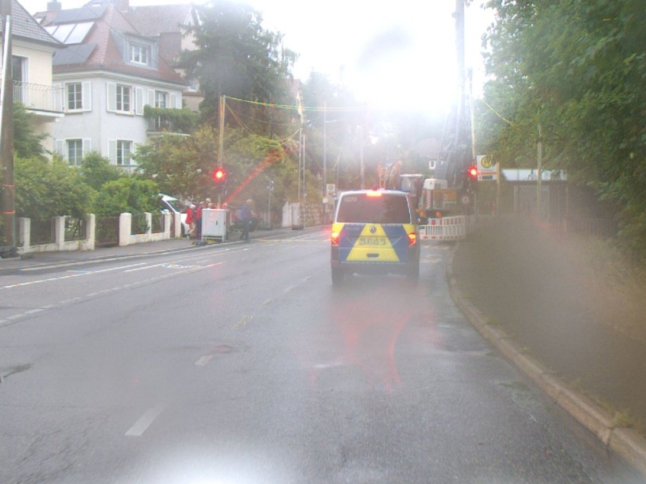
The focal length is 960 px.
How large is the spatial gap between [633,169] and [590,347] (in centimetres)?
533

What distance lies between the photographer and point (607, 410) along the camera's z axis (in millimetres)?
6956

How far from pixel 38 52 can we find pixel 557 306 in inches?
1298

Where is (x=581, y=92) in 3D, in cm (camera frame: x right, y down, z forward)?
(404, -225, 1501)

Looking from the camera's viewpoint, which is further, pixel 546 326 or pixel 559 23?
pixel 559 23

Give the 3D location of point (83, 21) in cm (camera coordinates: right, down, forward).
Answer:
(-1436, -1264, 5666)

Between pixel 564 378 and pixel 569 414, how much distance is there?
3.06ft

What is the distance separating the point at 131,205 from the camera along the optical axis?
3713 centimetres

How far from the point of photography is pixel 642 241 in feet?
52.6

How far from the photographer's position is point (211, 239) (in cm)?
4116

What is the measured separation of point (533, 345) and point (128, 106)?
4927 centimetres

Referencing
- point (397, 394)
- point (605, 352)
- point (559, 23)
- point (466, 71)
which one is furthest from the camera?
point (466, 71)

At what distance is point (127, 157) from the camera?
55.3 m

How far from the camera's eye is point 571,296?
43.9 ft

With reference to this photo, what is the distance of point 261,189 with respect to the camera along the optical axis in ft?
199

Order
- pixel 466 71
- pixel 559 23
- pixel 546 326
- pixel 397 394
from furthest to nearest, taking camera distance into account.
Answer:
pixel 466 71, pixel 559 23, pixel 546 326, pixel 397 394

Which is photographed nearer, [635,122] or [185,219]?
[635,122]

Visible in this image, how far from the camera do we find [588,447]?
21.0 feet

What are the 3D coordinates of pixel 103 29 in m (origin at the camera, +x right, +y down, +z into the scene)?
(-12.80, -11.82, 55.30)

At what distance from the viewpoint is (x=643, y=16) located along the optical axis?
8875 millimetres

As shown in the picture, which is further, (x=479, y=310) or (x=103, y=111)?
(x=103, y=111)

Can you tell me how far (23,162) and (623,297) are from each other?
20.6 metres

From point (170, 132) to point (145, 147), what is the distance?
407 inches
